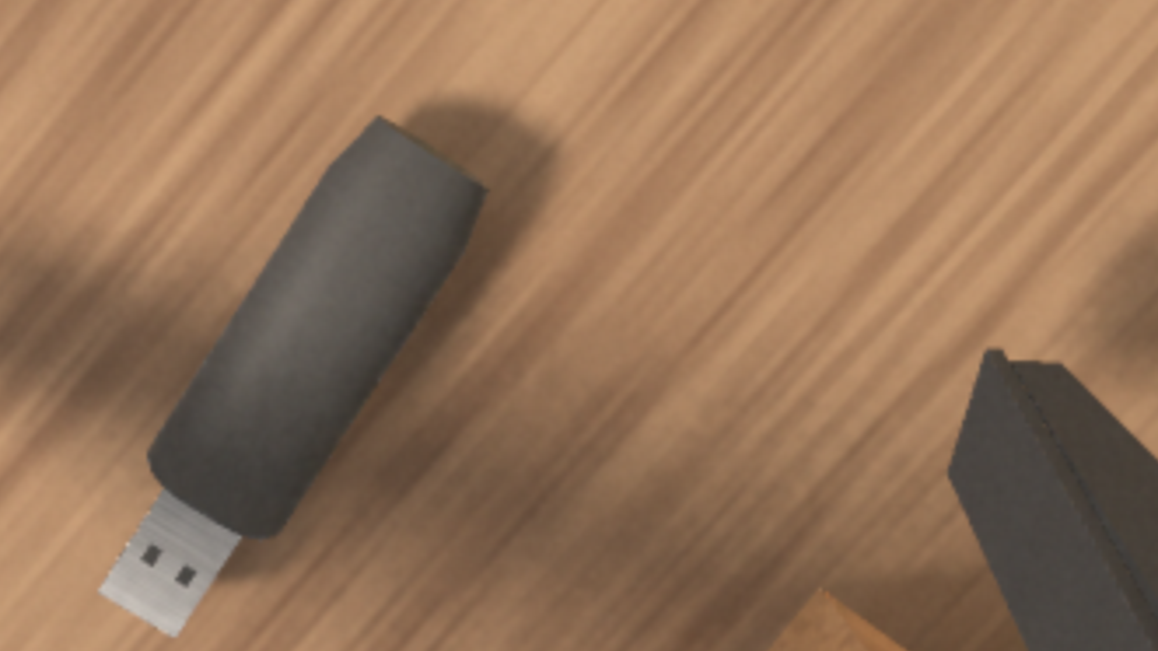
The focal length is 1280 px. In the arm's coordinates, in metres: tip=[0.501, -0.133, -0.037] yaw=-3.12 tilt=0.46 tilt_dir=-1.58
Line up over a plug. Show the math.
Plug: pixel (295, 362)
Where the gripper would land: (314, 368)
Offset right in the picture ≈ -0.002 m
Offset up in the picture ≈ 0.001 m
Picture right, in the arm's axes = (cos(yaw), sin(yaw)) = (cos(-3.12), sin(-3.12)) = (-1.000, -0.022)
Picture up, in the arm's axes = (-sin(yaw), cos(yaw)) = (0.022, -1.000)
Move = offset right × picture right + offset up × picture up = -0.002 × (-1.000, -0.022) + 0.001 × (0.022, -1.000) = (0.002, -0.001) m
Goal = tip + move = (0.501, -0.133) + (0.002, -0.001) = (0.503, -0.134) m
Distance to move = √(0.002² + (-0.001)²) = 0.002 m
Lined up before moving (within 0.02 m)? 0.002 < 0.02, so yes
